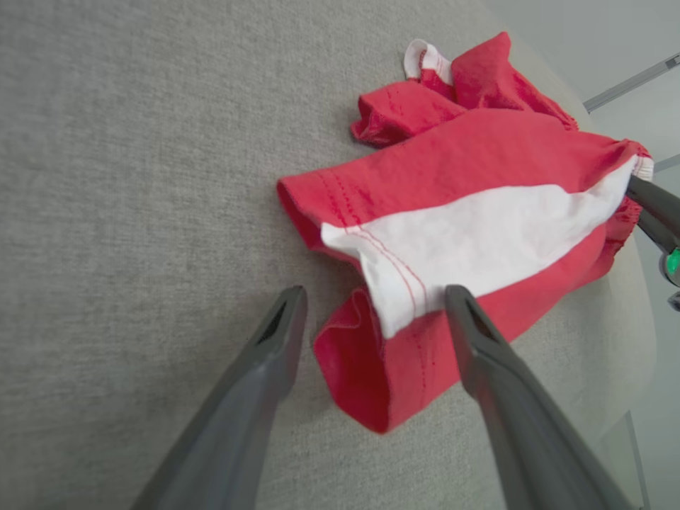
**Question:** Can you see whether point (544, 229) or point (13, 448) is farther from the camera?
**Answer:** point (544, 229)

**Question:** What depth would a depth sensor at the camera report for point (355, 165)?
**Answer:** 13.1 cm

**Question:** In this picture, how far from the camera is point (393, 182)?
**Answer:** 12.9 cm

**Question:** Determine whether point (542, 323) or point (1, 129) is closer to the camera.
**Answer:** point (1, 129)

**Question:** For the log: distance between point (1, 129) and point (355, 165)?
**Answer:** 9.6 cm

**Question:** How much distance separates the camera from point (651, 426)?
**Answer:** 88.8 cm

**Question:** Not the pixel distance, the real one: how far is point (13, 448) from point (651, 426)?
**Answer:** 137.3 cm

